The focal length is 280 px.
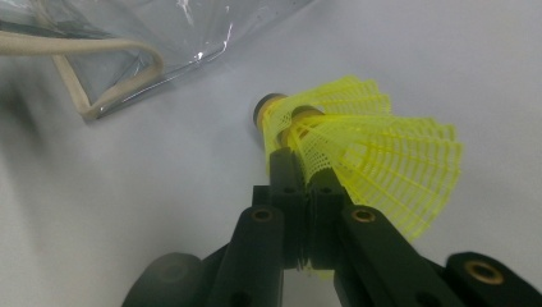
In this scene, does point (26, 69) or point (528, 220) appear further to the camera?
point (26, 69)

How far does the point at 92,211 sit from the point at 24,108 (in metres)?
0.123

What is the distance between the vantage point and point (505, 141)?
15.7cm

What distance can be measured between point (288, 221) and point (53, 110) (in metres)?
0.227

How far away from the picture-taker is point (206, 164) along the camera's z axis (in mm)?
175

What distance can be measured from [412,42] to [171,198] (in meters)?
0.198

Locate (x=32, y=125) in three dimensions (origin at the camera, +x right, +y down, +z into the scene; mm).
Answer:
(-181, -20, 209)

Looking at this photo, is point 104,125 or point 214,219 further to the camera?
point 104,125

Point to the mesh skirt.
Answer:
[370,154]

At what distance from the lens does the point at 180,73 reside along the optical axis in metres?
0.215

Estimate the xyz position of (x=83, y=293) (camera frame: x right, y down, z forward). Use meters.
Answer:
(-0.100, 0.076, 0.148)

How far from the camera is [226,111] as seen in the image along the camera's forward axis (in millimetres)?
193

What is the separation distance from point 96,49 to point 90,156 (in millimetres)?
76

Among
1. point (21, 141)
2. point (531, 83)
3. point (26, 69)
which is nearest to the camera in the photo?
point (531, 83)

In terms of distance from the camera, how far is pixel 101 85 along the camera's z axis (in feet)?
0.713

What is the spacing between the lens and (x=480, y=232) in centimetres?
13.7

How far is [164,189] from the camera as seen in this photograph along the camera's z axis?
6.70 inches

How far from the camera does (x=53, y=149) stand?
0.197 metres
